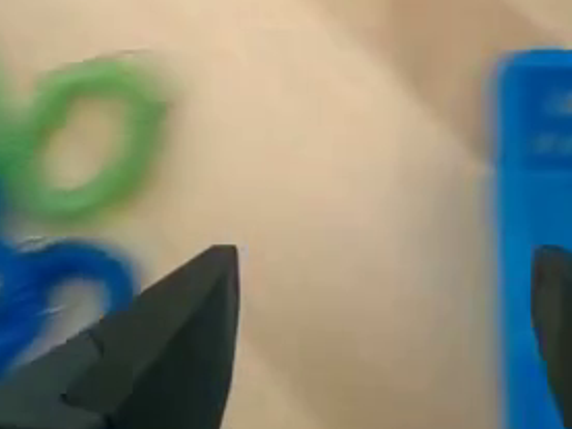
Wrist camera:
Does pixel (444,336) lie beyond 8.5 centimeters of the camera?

Yes.

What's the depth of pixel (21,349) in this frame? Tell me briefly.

Maybe 20.1 centimeters.

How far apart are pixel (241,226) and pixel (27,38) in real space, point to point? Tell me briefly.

The distance is about 10.0 centimeters.

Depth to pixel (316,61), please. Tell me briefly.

Close to 22.4 centimeters.

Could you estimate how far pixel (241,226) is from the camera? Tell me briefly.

That's 21.6 centimeters.

